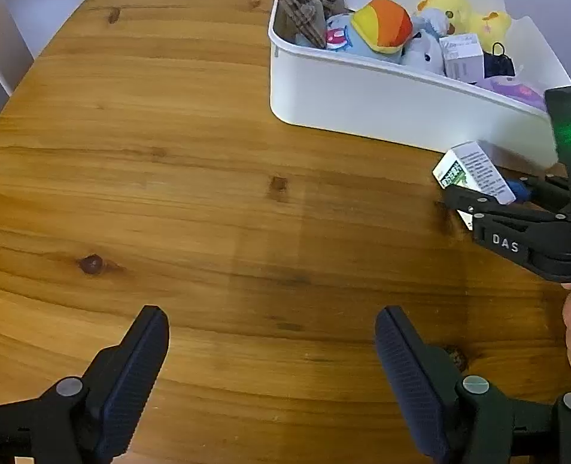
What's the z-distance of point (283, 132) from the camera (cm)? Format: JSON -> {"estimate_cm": 29.5}
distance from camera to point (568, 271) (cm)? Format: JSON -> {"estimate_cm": 16.6}
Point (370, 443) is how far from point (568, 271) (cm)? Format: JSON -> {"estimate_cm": 16.0}
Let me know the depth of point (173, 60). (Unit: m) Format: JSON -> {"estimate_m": 0.312}
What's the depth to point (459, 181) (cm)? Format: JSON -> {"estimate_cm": 25.8}
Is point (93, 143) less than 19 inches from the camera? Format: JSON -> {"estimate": true}
